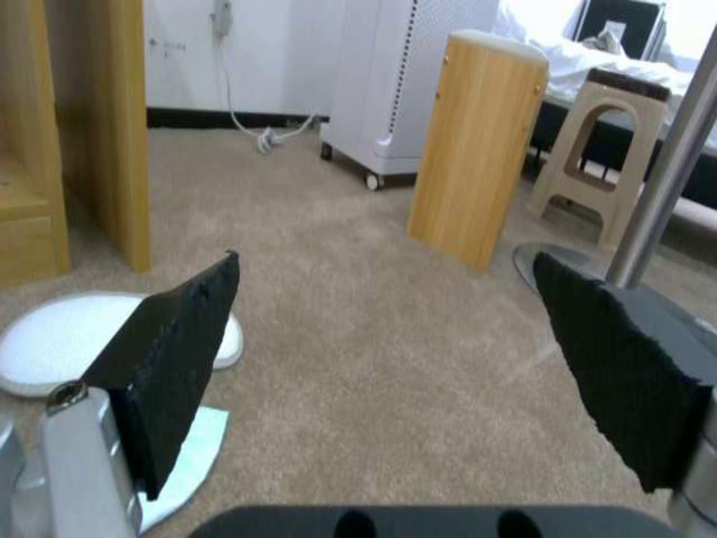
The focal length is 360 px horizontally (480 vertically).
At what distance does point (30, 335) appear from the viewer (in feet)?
1.398

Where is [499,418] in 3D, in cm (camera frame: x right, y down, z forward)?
(22.0, 17.5, 56.8)

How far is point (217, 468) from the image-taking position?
1.310 feet

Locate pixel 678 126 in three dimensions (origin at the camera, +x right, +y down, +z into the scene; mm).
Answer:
(743, -249, 839)

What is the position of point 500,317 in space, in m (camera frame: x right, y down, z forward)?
(0.318, 0.080, 0.816)

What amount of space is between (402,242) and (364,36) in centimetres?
57.6

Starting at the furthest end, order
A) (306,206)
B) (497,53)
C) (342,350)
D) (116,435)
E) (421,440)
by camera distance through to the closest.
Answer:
(306,206) > (497,53) > (342,350) > (421,440) > (116,435)

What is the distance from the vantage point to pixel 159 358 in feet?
0.242

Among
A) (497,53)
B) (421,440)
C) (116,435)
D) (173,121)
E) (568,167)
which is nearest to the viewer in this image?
(116,435)

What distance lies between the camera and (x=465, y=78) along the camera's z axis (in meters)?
0.894

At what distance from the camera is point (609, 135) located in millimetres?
1631

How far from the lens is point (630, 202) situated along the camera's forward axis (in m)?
1.367

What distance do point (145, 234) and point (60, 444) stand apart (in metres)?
0.633

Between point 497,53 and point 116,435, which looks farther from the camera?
point 497,53

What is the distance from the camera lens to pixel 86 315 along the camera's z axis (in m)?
0.459

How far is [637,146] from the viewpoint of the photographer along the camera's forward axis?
1331 millimetres

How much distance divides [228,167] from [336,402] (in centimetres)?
79.9

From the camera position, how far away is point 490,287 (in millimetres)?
918

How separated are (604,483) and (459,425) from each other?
0.209 meters

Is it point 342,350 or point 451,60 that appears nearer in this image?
point 342,350

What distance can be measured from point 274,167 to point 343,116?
0.302 m

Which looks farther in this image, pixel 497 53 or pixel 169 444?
pixel 497 53

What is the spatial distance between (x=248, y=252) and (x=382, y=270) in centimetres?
30.3
